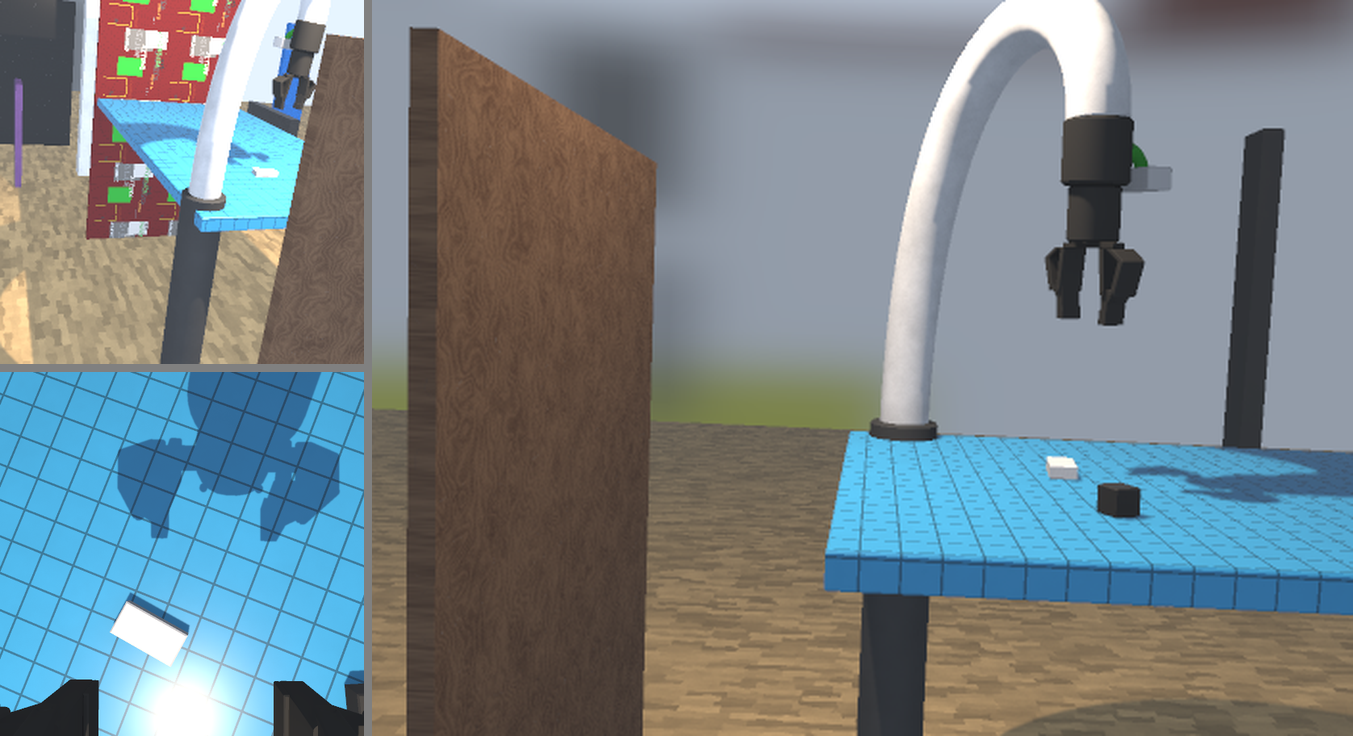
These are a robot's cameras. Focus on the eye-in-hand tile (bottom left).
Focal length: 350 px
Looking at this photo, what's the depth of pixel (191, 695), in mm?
Approximately 291 mm.
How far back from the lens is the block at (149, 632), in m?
I'd say 0.283 m.
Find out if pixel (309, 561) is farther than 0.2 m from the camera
yes
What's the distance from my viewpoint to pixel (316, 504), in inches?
Roughly 11.6 in from the viewpoint.
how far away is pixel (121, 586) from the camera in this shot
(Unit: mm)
Approximately 301 mm.
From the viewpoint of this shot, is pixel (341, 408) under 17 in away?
yes
